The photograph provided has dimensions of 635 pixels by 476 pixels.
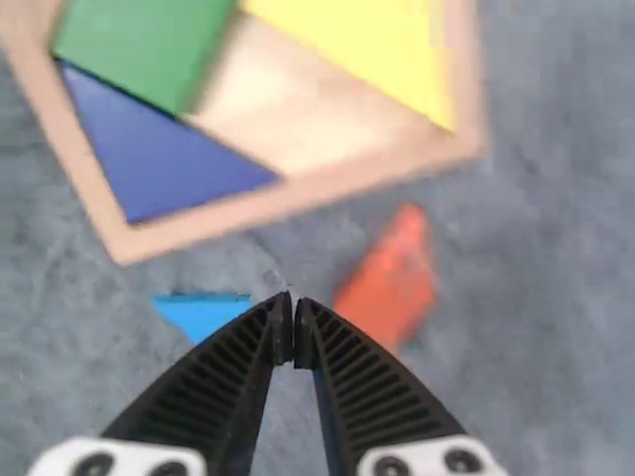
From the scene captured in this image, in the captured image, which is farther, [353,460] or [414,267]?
[414,267]

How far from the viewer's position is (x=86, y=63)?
12.0 cm

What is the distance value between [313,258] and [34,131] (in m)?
0.094

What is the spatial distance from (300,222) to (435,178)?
0.048 meters

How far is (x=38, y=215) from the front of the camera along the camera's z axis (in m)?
0.144

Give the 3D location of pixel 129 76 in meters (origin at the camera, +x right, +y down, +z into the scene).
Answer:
(-0.054, -0.044, 0.123)

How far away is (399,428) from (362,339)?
28 mm

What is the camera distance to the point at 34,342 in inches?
6.23

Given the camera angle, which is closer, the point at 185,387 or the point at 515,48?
the point at 185,387

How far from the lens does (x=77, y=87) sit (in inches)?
4.88

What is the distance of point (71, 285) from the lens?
15.2cm

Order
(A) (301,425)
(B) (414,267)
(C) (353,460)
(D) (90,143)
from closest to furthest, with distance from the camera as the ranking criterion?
(C) (353,460), (D) (90,143), (B) (414,267), (A) (301,425)

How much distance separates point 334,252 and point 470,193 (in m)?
0.051

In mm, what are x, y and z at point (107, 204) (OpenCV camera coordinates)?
(-67, -10, 136)

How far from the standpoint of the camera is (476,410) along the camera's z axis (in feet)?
0.619

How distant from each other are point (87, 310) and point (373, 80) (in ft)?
0.403

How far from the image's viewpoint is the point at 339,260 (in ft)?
0.519

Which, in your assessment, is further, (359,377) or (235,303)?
(235,303)

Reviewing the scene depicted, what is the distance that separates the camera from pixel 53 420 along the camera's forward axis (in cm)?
16.9

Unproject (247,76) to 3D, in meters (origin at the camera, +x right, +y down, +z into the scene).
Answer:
(-0.024, -0.048, 0.133)

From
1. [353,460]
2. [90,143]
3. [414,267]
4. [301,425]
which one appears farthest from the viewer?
[301,425]

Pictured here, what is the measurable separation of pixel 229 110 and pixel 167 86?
0.019 meters

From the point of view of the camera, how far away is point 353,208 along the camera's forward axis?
0.497 feet
